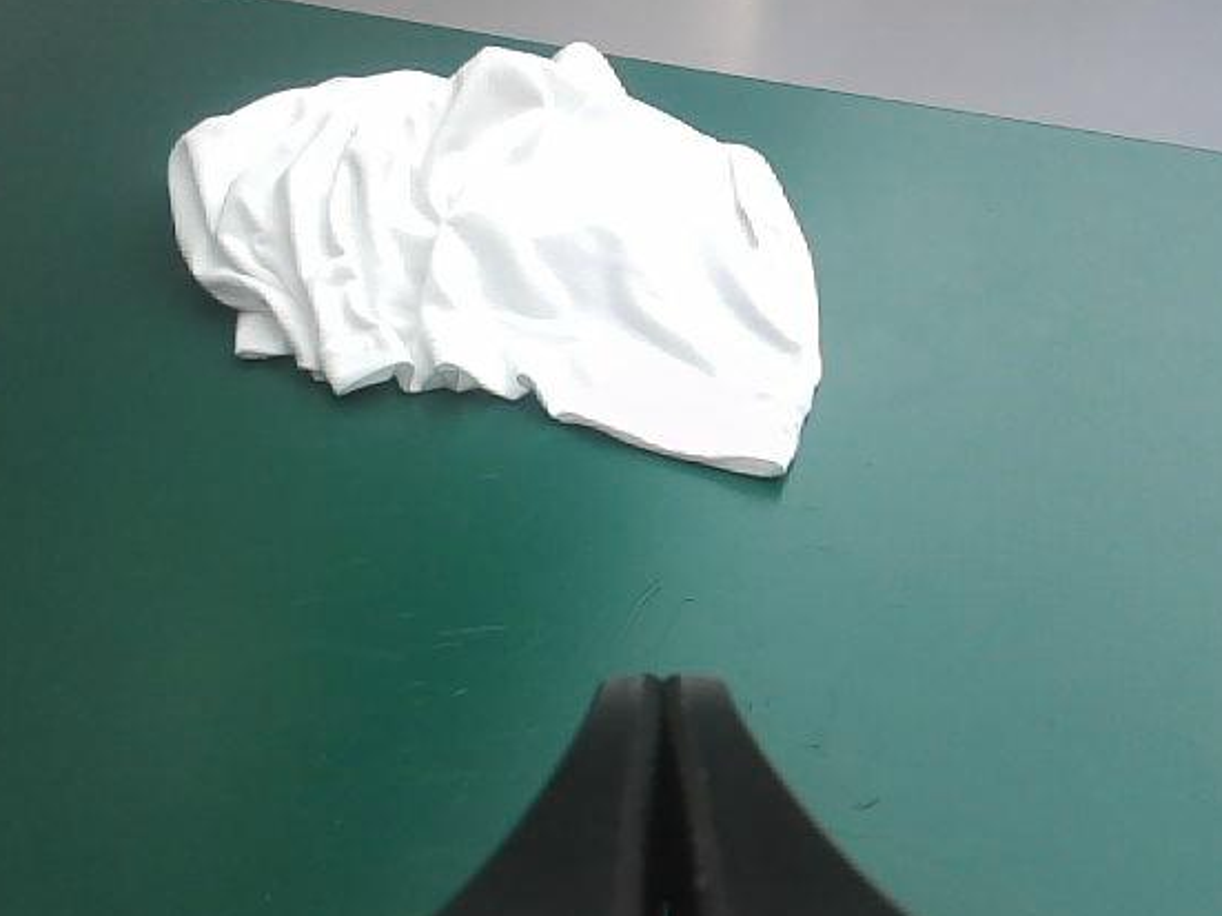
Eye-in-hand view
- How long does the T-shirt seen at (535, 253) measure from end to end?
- 31 centimeters.
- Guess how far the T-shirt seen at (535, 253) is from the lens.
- 52 centimeters.
